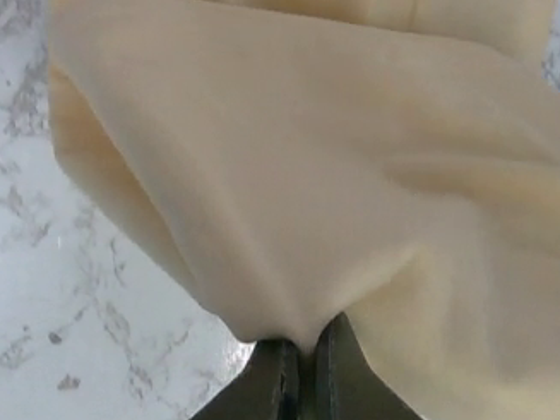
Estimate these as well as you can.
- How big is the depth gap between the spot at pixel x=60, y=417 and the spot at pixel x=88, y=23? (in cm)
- Around 11.7 cm
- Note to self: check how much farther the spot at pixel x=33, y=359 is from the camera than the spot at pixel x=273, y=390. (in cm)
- Around 23.3 cm
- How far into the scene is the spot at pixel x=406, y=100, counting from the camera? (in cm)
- Around 24.8 cm
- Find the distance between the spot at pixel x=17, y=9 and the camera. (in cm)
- Around 30.0 cm
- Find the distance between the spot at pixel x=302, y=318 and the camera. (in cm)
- Around 13.4 cm
